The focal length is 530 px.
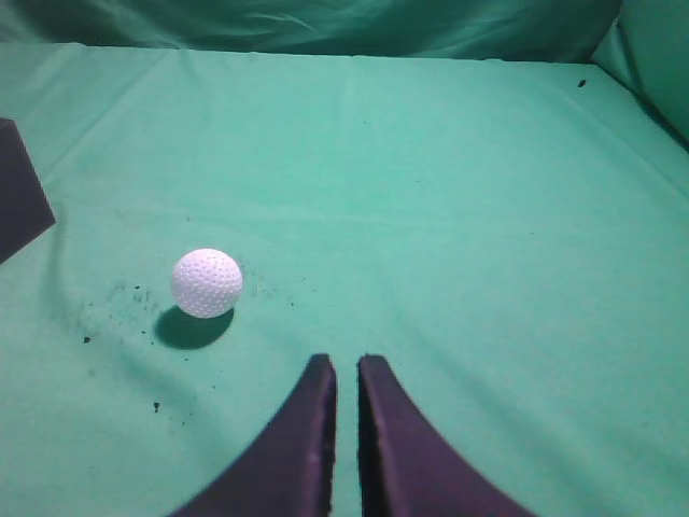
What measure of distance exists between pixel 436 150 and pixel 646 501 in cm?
31.0

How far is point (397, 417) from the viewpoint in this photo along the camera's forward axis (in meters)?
0.087

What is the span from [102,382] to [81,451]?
38mm

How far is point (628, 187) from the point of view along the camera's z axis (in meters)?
0.417

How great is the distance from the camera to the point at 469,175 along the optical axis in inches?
17.06

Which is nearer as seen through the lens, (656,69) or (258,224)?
(258,224)

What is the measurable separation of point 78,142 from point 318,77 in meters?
0.260

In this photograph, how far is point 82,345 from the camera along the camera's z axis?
0.290 metres

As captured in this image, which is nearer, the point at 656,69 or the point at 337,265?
the point at 337,265

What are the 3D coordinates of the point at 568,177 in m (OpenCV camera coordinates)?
(0.180, -0.050, 0.430)

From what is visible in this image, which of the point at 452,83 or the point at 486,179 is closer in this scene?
the point at 486,179

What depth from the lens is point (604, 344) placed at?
0.292m

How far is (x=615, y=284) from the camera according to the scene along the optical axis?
1.080 ft

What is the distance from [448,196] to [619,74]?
320 millimetres

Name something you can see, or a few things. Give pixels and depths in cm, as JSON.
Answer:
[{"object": "ball", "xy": [207, 283], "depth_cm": 28.2}, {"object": "cube", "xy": [15, 190], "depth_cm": 34.1}]

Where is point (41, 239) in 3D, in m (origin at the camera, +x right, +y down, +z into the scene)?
(-0.209, 0.000, 0.364)

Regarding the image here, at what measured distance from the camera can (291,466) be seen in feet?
0.240

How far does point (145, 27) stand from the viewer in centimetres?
68.7
